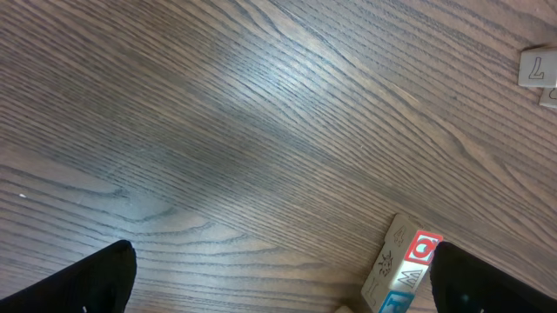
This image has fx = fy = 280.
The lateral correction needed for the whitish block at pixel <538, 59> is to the right.
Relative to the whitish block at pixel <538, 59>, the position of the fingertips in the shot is lower.
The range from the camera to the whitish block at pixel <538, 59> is 23 centimeters.
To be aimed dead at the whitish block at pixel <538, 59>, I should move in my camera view up.
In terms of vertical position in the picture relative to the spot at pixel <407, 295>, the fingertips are further up.
